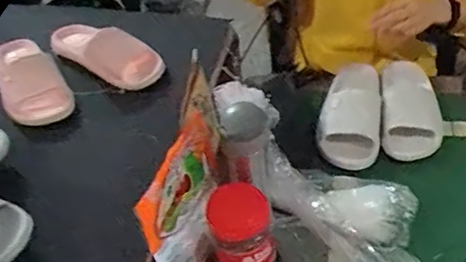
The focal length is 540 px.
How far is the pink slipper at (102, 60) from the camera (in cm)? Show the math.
Opposite edges: (61, 27), (158, 80)
True span across the line of sight ≈ 20.7 cm
Span in the image = √((158 − 61)² + (80 − 27)²) = 111 px
Depth = focal length × true span / span in the image = 540 × 20.7 / 111 = 100.7 cm
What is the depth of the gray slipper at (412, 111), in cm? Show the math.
Opposite edges: (410, 61), (410, 162)
True span across the line of sight ≈ 18.8 cm
Span in the image = 162 − 61 = 101 px
Depth = focal length × true span / span in the image = 540 × 18.8 / 101 = 100.5 cm
